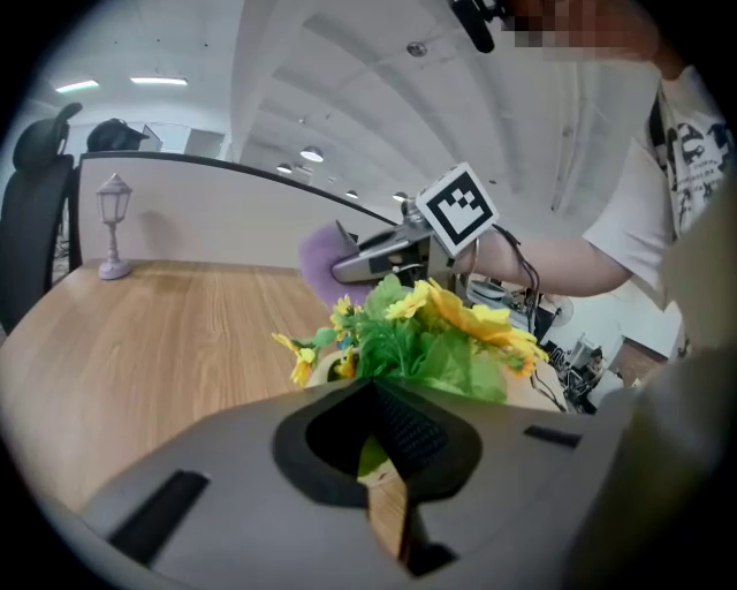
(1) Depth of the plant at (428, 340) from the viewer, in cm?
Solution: 11.4 centimeters
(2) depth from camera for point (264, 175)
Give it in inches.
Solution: 13.7 inches
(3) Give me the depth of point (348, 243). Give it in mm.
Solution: 216 millimeters
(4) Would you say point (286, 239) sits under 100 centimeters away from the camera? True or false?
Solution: true
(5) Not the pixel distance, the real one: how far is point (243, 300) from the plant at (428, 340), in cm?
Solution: 31.9 centimeters
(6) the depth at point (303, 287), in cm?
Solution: 41.9 centimeters
